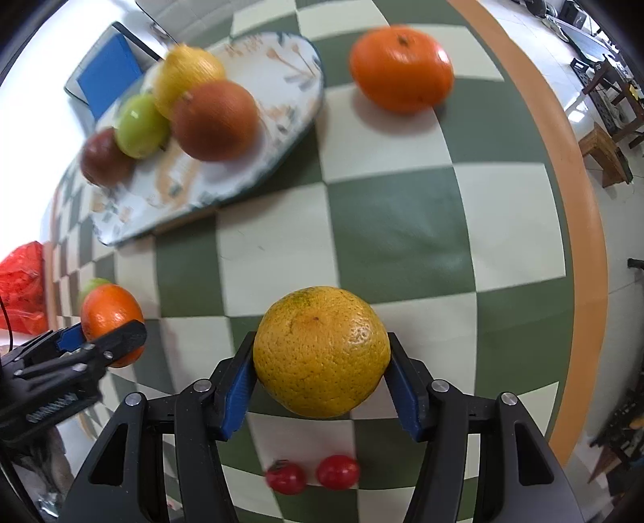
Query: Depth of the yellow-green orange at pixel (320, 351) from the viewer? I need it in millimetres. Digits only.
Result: 80
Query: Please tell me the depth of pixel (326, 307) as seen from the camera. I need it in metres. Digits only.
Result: 0.089
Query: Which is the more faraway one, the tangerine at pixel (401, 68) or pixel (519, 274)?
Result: pixel (519, 274)
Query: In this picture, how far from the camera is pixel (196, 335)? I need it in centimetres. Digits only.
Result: 16.6
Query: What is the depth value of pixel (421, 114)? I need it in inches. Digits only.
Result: 4.8
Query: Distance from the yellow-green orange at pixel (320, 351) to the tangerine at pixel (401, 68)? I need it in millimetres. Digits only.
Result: 136
